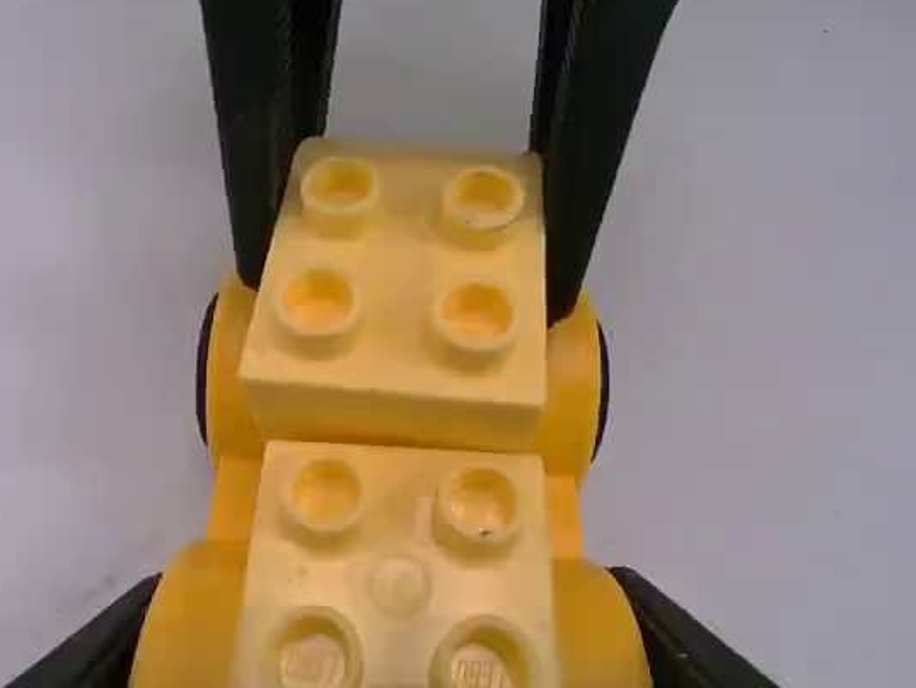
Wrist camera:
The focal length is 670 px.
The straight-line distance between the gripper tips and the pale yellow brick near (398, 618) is 1.2 inches.
